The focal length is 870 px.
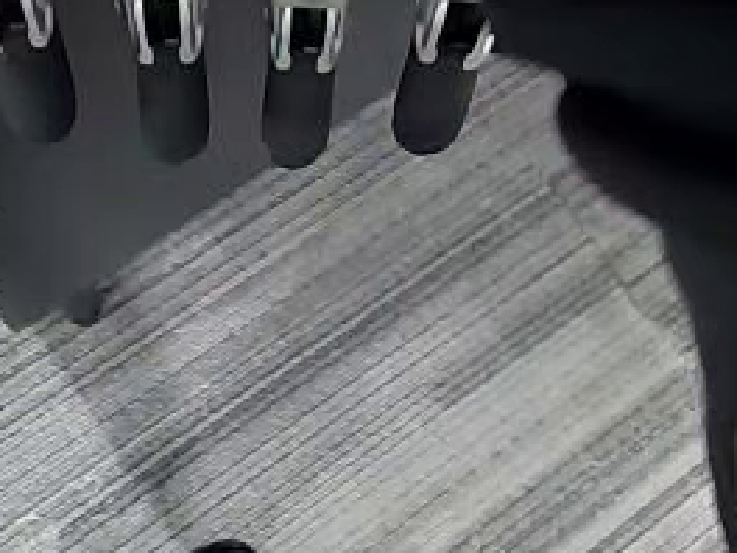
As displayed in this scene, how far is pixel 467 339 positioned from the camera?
2.169 feet

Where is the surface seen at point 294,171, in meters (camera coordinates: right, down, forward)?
(-0.057, -0.079, 0.661)

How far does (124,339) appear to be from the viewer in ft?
1.96

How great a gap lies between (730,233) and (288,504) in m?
0.57

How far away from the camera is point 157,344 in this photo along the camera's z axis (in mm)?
602

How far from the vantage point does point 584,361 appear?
68.0 centimetres

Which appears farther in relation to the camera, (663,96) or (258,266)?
(258,266)

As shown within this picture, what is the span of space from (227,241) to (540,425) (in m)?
0.27

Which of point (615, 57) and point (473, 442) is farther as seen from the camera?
point (473, 442)

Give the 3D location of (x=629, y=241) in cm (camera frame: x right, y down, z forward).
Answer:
(20.5, -2.6, 71.7)

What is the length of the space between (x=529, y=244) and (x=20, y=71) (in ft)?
1.90

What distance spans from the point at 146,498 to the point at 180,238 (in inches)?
7.35

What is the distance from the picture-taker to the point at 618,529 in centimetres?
65.4

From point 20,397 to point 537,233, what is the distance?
1.332 ft

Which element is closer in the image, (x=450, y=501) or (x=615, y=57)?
(x=615, y=57)

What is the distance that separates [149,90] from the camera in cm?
16.8

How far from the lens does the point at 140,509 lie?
22.36 inches

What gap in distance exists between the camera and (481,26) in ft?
0.46

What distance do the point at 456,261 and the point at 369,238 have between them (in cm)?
7.0

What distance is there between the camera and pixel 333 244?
25.73 inches

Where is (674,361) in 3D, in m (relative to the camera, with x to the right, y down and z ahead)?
(0.236, 0.068, 0.699)
